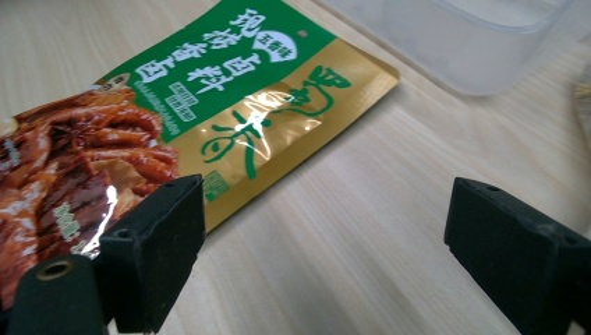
- Depth estimate for the point at (248, 243), please. Report lengths in cm.
- 14.4 cm
- Tell me how far into the scene the point at (395, 267) sits, measured from the camera. Report lengths in cm.
- 13.2 cm
- Tell me the distance from the viewpoint to the point at (232, 254). Report lengths in cm.
- 14.2 cm
- Tell me how far into the scene the point at (74, 239) sits, measured from the camera. Report lengths in cm.
- 14.2 cm
- how far away is the point at (540, 198) from the camera in this shot
Report lengths in cm.
- 14.3 cm
- What's the camera depth reading for the point at (216, 261), in cm?
- 14.1 cm
- what depth is the point at (138, 46) at
Report lengths in cm.
- 24.6 cm
